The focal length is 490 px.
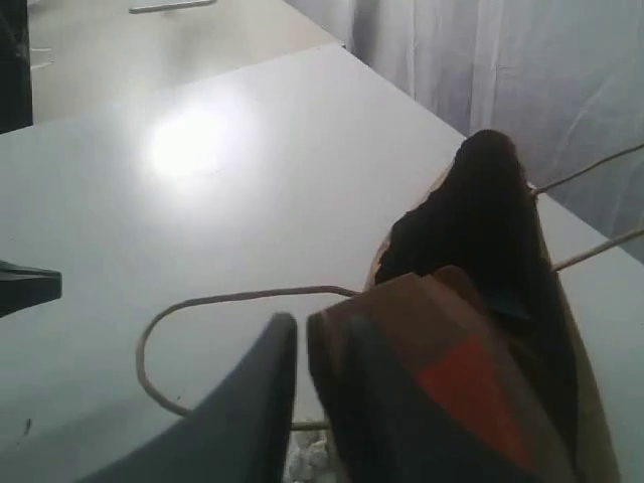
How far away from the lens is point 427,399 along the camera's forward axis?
0.271 feet

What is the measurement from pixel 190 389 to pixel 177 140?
1.608 ft

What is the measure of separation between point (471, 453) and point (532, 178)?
32.86 inches

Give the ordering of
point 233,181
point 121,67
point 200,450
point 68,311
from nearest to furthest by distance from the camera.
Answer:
point 200,450 < point 68,311 < point 233,181 < point 121,67

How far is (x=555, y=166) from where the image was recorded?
774mm

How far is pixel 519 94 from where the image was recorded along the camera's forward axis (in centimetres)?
79.8

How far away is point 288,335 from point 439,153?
0.708m

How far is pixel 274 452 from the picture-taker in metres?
0.076

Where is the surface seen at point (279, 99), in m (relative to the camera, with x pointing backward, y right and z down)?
(-0.963, -0.081, -0.235)

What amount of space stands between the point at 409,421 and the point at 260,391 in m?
0.024

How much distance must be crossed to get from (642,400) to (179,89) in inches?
36.52

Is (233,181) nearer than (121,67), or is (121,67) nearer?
(233,181)

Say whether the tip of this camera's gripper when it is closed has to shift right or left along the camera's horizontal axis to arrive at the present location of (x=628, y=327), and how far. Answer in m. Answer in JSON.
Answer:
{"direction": "right", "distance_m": 0.317}

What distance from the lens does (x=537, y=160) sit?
2.640 feet

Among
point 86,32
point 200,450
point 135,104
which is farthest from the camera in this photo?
point 86,32

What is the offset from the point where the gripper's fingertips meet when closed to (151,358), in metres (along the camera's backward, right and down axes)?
(-0.425, -0.185, 0.119)

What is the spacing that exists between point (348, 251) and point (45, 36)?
112.5 centimetres

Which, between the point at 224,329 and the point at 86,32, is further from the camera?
the point at 86,32

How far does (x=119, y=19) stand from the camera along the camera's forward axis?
1367mm

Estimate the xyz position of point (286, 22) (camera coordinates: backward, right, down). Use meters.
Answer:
(-1.270, -0.089, -0.504)

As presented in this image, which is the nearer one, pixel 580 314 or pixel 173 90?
pixel 580 314

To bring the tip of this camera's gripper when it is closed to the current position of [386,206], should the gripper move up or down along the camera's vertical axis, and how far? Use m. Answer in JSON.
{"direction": "up", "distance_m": 0.051}

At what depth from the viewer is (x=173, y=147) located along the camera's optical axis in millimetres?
854

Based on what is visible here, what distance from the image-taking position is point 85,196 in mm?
767

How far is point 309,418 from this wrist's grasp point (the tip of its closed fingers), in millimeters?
385

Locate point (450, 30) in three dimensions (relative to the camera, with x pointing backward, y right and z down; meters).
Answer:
(-0.908, 0.235, -0.345)

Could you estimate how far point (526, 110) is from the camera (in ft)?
2.609
